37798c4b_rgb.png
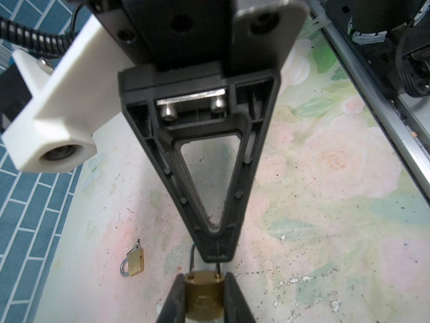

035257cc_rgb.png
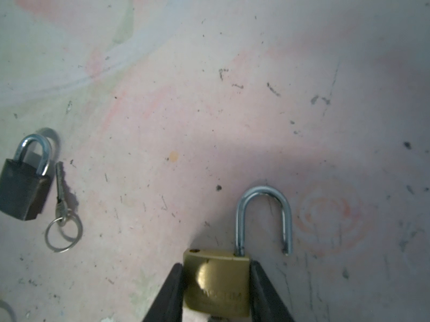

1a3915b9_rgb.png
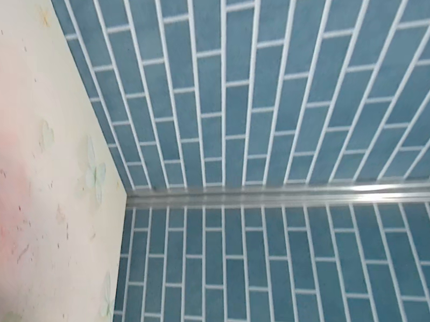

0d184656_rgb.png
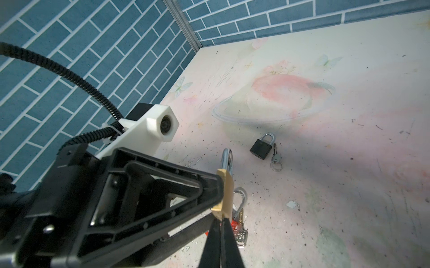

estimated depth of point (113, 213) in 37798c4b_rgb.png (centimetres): 39
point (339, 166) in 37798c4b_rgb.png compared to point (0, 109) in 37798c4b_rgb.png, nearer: point (0, 109) in 37798c4b_rgb.png
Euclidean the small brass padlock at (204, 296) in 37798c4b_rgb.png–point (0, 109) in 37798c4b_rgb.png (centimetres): 13
